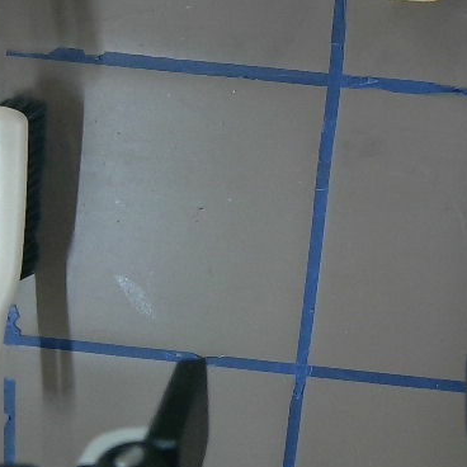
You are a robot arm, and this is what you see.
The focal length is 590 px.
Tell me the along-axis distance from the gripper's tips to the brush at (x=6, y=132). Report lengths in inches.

9.8 inches along the approach axis.

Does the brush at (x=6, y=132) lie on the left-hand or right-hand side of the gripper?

I'm going with left.

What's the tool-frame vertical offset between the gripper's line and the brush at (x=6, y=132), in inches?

Moving 2.2 inches up aligns it.

